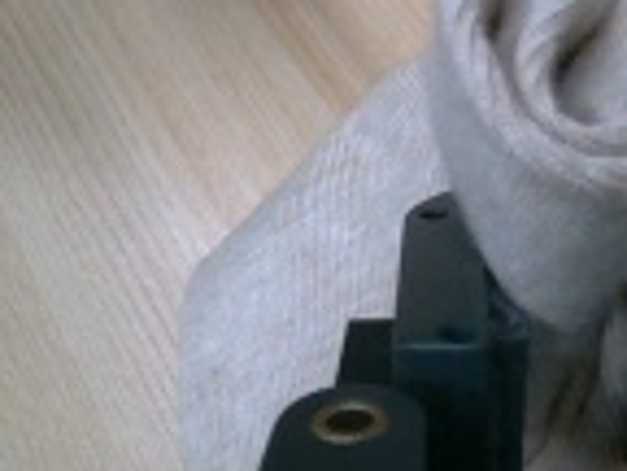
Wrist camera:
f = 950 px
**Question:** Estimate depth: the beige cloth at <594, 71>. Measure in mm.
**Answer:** ~74 millimetres.

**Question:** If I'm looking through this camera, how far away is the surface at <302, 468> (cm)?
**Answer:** ~6.5 centimetres.

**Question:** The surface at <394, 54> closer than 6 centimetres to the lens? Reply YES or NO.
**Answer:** NO.

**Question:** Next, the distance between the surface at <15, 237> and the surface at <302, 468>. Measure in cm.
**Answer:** ~13.3 centimetres.

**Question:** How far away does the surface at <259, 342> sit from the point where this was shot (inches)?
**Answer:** ~4.2 inches.

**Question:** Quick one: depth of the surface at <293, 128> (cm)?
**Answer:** ~16.3 centimetres.

